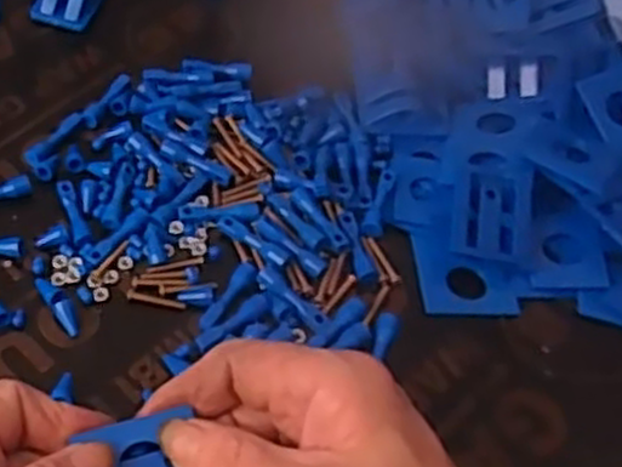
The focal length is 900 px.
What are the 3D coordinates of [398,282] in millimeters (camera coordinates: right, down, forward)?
(36, 22, 430)

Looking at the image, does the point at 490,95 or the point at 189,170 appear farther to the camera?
the point at 490,95

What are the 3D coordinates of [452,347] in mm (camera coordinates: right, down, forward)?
(58, 50, 418)

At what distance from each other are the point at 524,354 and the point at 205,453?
18.2 cm

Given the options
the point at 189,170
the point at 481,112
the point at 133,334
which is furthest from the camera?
the point at 481,112

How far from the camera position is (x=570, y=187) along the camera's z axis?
455mm

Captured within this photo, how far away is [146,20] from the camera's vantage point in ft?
1.692

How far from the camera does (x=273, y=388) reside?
30.0 centimetres

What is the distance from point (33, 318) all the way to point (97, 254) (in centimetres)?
4.4

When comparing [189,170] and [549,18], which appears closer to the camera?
[189,170]

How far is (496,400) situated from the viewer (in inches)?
16.01

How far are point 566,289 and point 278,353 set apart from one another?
0.605 feet

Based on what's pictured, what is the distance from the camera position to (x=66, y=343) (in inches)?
15.16

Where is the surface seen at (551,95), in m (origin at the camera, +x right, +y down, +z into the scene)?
(0.112, -0.068, 0.488)

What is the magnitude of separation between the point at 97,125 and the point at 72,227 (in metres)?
0.066

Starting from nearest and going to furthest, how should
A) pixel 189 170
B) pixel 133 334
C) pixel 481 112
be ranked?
pixel 133 334 → pixel 189 170 → pixel 481 112

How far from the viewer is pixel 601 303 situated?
1.445 feet

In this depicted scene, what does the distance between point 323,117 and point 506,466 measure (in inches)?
7.51

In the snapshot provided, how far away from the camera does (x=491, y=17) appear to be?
0.520 meters

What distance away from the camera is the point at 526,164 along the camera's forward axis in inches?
18.22

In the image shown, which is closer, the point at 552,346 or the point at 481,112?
the point at 552,346

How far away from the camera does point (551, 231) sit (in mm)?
456

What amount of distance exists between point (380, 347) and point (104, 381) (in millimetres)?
119
